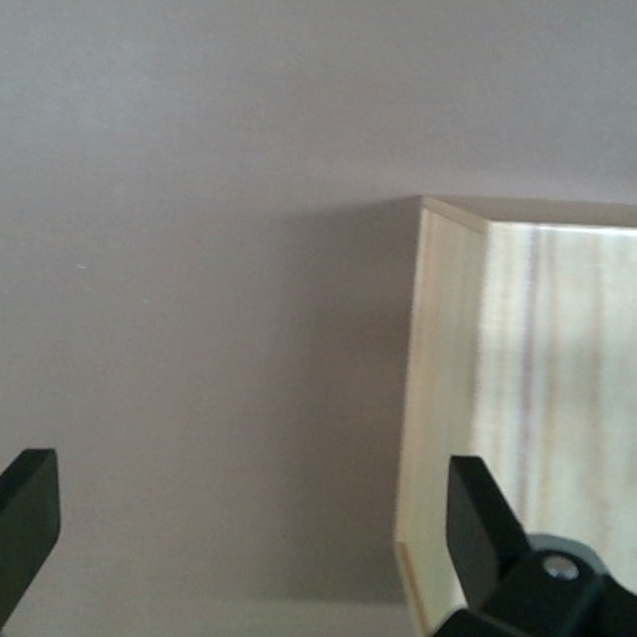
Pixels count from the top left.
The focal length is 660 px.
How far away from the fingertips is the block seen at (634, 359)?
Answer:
Approx. 32.4 cm
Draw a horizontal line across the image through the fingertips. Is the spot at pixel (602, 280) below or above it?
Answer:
Above
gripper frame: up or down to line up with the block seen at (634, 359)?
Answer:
Down
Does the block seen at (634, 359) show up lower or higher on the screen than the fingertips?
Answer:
Higher
